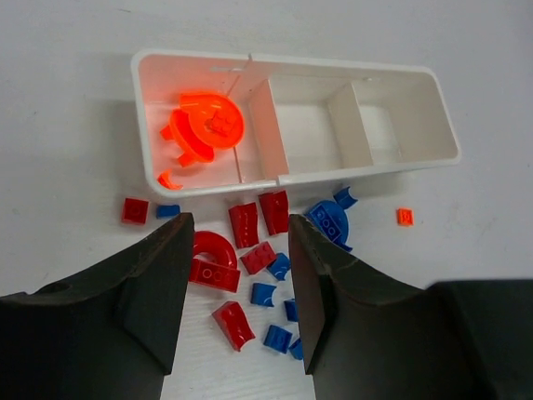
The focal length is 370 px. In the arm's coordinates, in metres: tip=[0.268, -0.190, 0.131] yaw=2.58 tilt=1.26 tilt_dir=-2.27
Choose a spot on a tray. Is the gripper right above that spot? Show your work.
Tray: pixel (306, 135)
Going straight down, the gripper lands at: (178, 259)
Error right in the image ~ 0.110 m
Error up in the image ~ 0.119 m
Image right, in the arm's axes = (cos(yaw), sin(yaw)) = (cos(2.58), sin(2.58)) = (-0.846, 0.533)
Image up, in the arm's axes = (-sin(yaw), cos(yaw)) = (-0.533, -0.846)
Move = error right * image right + error up * image up = 0.110 * (-0.846, 0.533) + 0.119 * (-0.533, -0.846) = (-0.156, -0.042) m
New position = tip + move = (0.268, -0.190) + (-0.156, -0.042) = (0.112, -0.232) m
Length of the move = sqrt((-0.156)**2 + (-0.042)**2) = 0.162 m
Lined up (within 0.02 m)? 0.162 >= 0.02, so no
